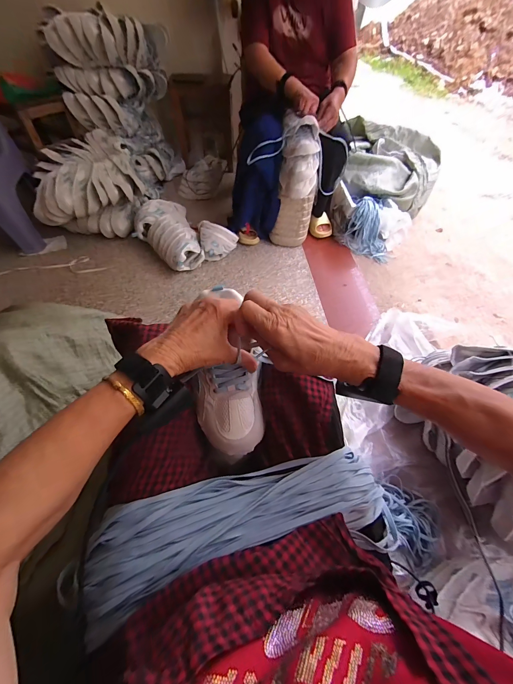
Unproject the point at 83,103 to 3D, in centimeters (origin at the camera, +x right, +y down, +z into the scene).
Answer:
(-77.5, -106.4, 124.3)

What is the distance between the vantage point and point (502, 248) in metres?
1.377

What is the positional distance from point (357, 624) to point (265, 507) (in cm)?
13.9

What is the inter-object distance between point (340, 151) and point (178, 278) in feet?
2.573

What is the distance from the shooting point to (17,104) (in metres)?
1.104

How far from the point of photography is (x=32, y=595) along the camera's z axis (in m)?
0.390

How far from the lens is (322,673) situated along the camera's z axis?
16.9 centimetres

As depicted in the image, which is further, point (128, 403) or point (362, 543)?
point (362, 543)

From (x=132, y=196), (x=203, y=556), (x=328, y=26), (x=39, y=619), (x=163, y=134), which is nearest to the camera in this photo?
(x=203, y=556)

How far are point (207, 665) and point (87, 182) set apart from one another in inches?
56.47

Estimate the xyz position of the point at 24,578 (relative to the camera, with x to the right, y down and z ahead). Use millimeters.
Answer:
(-324, 330, 388)

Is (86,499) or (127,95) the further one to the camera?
(127,95)

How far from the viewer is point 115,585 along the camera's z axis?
293 millimetres

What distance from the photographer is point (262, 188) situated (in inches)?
42.94

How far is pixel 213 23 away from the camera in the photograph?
1298 mm

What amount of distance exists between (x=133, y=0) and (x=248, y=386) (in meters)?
2.006

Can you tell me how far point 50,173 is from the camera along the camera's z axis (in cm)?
115.2

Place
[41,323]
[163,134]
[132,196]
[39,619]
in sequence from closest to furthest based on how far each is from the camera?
[39,619], [41,323], [132,196], [163,134]

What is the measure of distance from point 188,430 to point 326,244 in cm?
114.3

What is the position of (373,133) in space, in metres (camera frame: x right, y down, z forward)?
(0.640, -1.141, 1.524)

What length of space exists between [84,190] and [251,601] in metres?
1.410

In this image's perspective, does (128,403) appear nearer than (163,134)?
Yes

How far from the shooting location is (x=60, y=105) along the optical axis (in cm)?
131.5
